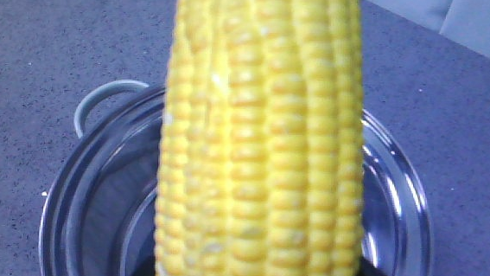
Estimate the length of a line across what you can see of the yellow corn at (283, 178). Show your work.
Actual size ≈ 4.4 cm
Edges: (158, 178), (362, 178)
Apparent size = 362 − 158 = 204 px
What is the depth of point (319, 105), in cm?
8.5
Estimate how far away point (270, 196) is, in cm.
8.1
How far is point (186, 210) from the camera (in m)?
0.085
